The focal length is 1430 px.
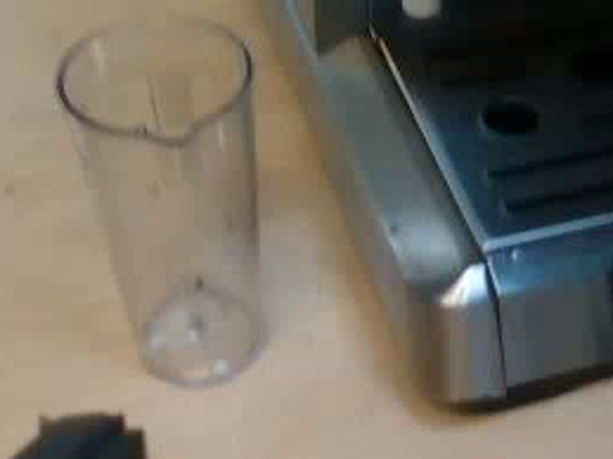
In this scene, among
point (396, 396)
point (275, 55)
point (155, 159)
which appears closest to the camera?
point (155, 159)

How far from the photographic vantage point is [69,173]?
0.527m

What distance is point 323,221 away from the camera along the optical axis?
50.2 centimetres

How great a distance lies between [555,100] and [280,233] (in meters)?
0.107

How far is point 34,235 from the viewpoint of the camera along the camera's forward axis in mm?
505

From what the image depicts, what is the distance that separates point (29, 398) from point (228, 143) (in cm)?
12.0

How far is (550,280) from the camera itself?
40.6 cm

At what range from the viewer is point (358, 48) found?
48.7 cm

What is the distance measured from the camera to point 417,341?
0.420 m

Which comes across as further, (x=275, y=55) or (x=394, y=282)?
(x=275, y=55)

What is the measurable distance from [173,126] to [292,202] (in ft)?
0.291

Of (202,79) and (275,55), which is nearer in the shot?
(202,79)

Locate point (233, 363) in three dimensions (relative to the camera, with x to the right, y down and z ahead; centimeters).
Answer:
(-2.3, 4.1, 45.1)

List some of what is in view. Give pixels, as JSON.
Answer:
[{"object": "glass", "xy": [166, 199]}]

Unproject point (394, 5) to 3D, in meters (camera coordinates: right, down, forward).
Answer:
(0.029, -0.076, 0.482)

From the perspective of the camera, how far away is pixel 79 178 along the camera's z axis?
525 mm

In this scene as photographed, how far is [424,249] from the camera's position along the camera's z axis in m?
0.417

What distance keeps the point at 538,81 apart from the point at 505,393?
4.08 inches
